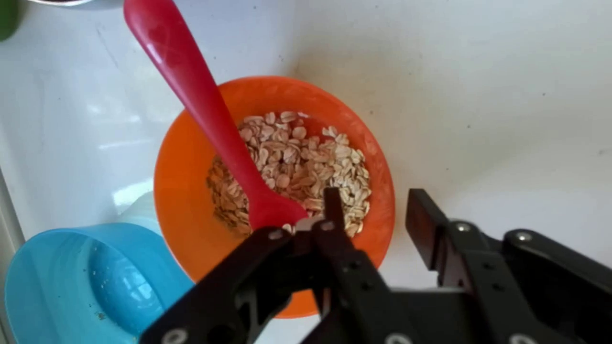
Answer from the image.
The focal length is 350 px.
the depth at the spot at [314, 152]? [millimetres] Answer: 200 millimetres
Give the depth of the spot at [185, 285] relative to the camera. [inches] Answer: 8.8 inches
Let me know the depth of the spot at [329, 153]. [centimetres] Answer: 19.8 centimetres
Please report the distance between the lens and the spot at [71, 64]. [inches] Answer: 9.4 inches
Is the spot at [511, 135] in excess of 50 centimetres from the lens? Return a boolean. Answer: false
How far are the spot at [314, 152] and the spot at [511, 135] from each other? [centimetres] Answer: 10.8 centimetres
